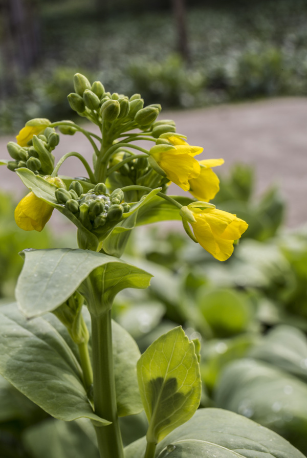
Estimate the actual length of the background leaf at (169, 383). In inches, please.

Approx. 1.1 in

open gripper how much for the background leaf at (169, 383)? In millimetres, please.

Approx. 16 mm

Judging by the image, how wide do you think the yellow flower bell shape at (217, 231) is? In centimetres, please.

Approx. 1.1 cm

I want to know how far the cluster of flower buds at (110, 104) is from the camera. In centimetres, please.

Approx. 15.9 cm

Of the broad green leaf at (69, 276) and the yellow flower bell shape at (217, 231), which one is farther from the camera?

The yellow flower bell shape

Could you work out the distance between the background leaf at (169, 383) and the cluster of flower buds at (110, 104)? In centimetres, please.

Approx. 7.2 cm

